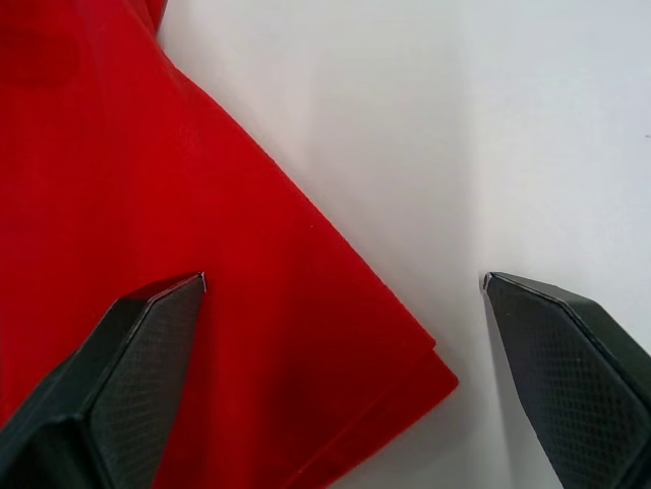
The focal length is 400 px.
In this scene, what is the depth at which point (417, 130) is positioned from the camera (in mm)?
116

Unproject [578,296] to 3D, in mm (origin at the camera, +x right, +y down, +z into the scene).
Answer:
(48, 10, 75)

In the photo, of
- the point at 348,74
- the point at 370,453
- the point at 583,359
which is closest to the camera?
the point at 583,359

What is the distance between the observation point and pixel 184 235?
10.8 cm

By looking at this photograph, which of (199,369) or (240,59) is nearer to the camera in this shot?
(199,369)

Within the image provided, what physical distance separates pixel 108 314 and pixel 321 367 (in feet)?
0.16

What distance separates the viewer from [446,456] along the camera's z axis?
9.2 centimetres

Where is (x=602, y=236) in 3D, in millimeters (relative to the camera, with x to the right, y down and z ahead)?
(70, -1, 99)

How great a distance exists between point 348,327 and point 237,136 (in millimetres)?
62

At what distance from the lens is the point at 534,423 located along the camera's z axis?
0.08m

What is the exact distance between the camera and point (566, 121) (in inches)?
4.25

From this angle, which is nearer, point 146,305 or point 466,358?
point 146,305

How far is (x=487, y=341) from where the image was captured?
9.8 centimetres

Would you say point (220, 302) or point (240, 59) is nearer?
point (220, 302)

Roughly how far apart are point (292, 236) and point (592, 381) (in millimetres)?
70

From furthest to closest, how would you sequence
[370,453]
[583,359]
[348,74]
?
[348,74], [370,453], [583,359]

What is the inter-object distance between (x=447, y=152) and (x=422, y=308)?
0.146ft

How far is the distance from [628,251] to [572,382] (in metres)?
0.05

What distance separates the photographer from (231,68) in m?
0.14

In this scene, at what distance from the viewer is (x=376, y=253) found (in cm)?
10.6

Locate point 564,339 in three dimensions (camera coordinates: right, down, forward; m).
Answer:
(0.042, 0.017, 0.070)

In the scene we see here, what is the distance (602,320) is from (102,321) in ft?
0.28

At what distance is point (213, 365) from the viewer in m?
0.10
